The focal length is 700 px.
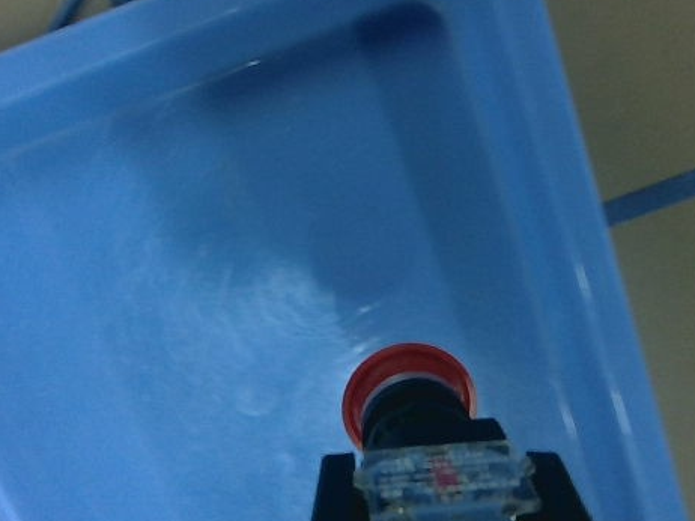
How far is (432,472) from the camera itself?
0.446 ft

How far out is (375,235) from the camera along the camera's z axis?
9.80 inches

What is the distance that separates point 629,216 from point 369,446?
0.485ft

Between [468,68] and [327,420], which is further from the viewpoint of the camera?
[327,420]

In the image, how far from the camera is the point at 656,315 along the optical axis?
26.3 cm

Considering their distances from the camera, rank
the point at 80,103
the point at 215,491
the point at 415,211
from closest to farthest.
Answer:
the point at 80,103 < the point at 415,211 < the point at 215,491

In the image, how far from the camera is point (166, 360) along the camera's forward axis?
0.844 ft

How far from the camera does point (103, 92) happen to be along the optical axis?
0.740 feet

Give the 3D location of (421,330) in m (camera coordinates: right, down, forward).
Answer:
(0.028, 0.026, 0.257)

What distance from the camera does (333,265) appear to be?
25.1 cm

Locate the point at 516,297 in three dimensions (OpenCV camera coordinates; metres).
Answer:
(0.062, 0.014, 0.253)

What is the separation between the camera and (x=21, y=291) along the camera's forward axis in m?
0.250

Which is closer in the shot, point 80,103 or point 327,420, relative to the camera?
point 80,103

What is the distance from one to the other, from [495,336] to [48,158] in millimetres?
168

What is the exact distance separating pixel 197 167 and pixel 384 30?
7.9 centimetres

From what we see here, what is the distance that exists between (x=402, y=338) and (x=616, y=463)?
9.1cm

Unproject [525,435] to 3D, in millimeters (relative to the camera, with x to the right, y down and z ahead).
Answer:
(69, 68, 268)

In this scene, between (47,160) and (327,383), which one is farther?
(327,383)

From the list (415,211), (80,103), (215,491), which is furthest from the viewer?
(215,491)

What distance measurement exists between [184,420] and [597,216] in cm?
16.4

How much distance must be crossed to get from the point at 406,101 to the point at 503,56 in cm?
3.8

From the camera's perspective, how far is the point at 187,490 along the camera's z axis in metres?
0.268

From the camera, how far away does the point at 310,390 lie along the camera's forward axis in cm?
26.1
